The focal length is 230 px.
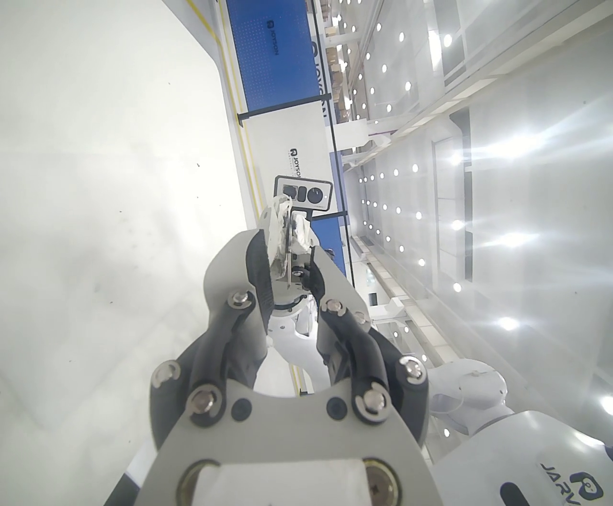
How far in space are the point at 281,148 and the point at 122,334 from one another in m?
2.990

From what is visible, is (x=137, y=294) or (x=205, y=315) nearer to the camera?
(x=137, y=294)

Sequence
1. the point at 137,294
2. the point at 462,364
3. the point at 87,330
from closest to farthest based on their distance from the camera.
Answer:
the point at 87,330 < the point at 137,294 < the point at 462,364

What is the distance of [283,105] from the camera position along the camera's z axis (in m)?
2.709

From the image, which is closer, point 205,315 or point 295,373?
point 205,315

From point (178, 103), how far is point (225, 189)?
0.684 feet

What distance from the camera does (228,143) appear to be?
613mm

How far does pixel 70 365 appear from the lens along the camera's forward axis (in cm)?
17.9

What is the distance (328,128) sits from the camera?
2763 millimetres

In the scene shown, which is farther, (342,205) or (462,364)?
(342,205)

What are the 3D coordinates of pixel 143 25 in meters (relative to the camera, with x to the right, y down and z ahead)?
(-0.227, -0.336, 0.305)

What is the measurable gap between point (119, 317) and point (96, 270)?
55 millimetres

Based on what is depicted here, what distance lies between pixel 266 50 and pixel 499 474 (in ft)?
11.617

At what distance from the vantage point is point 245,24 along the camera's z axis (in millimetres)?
2481

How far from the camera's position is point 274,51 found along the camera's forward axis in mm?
2540

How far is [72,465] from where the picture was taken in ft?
0.542

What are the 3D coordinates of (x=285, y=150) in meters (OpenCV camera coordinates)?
(-0.158, -1.290, 2.876)

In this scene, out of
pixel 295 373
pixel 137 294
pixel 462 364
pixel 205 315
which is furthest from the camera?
pixel 295 373

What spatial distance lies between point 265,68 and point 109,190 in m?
3.167

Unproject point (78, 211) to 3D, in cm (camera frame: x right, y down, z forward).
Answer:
(-20.3, -3.9, 20.1)

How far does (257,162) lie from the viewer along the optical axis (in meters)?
2.954

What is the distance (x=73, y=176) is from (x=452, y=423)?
73.0cm

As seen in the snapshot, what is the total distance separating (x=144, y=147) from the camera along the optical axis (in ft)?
0.977
